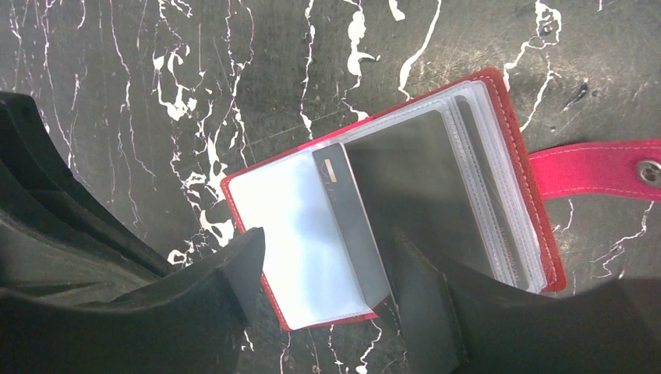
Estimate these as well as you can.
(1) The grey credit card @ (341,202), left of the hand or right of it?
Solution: Right.
